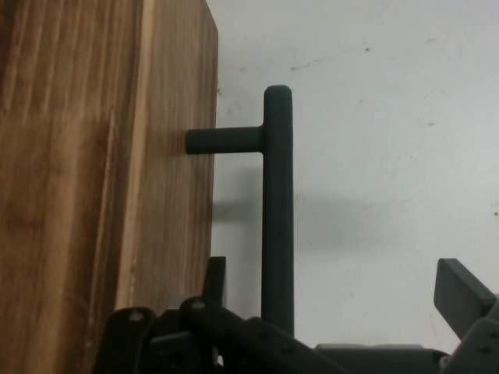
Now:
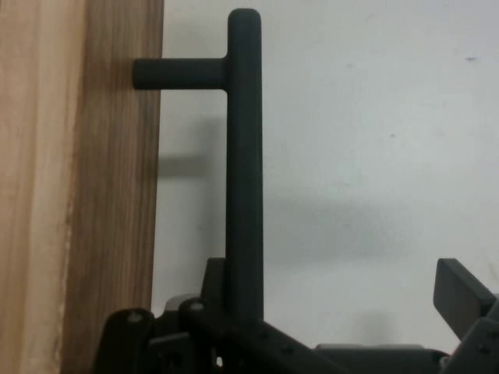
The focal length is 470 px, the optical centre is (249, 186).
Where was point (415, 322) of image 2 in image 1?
out of view
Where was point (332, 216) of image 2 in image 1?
out of view
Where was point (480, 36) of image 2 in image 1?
out of view
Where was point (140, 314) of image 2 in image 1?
on the gripper
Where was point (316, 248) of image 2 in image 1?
out of view
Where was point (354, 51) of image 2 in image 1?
out of view
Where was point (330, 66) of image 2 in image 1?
out of view
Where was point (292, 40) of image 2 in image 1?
out of view
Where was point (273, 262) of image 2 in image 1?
out of view
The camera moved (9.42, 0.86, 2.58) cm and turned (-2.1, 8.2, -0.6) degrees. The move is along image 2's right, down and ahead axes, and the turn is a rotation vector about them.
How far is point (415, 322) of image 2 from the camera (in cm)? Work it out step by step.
Same point in image 1: out of view, so can't triangulate
Estimated depth ≈ 23.9 cm
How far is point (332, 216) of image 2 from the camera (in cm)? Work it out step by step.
Same point in image 1: out of view, so can't triangulate
Estimated depth ≈ 25.4 cm
